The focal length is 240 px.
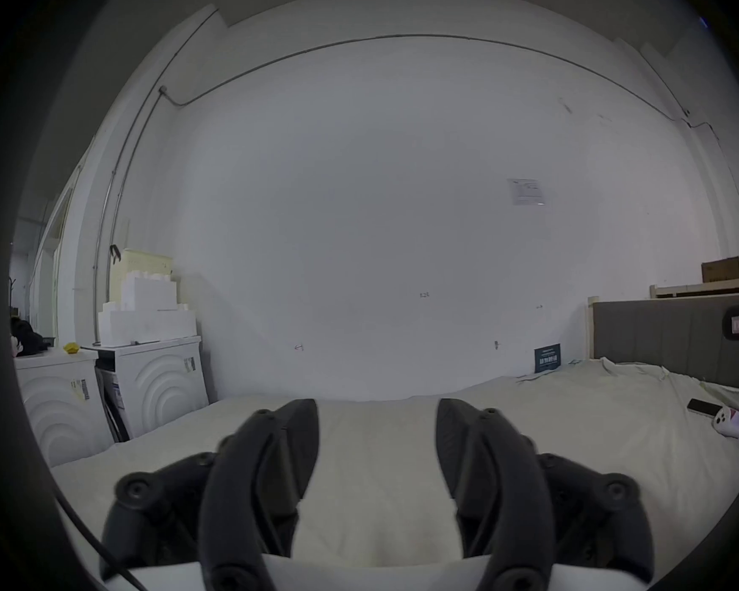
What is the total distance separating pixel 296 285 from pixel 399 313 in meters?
0.54

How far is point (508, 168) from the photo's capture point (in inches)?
43.06

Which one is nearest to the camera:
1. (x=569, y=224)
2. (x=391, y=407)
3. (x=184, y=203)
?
(x=391, y=407)

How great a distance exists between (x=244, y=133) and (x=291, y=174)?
2.057 feet

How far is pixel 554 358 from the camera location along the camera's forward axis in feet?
3.32

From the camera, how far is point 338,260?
3.860 ft

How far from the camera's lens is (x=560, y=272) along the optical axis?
103.7cm

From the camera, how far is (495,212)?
1.10 meters

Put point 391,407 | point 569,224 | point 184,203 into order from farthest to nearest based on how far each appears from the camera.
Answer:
point 184,203 → point 569,224 → point 391,407

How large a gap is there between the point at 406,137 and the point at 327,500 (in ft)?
5.17

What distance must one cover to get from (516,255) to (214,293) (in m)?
1.71

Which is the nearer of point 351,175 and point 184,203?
point 351,175

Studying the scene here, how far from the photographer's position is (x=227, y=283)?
125.0cm

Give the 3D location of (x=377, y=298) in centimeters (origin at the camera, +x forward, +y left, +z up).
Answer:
(114.4, -3.8, -1.3)

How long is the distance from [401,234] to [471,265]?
378 mm

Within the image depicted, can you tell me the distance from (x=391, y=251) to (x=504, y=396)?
0.83 m

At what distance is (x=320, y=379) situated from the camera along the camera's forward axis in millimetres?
1151

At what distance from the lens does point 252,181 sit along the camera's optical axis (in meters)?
1.26

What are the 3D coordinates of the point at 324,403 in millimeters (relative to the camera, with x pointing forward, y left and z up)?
(1044, 215, -507)

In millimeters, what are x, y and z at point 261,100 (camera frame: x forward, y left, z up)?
(1304, 828, 1470)

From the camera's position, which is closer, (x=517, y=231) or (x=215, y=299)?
(x=517, y=231)

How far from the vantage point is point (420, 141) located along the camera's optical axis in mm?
1155
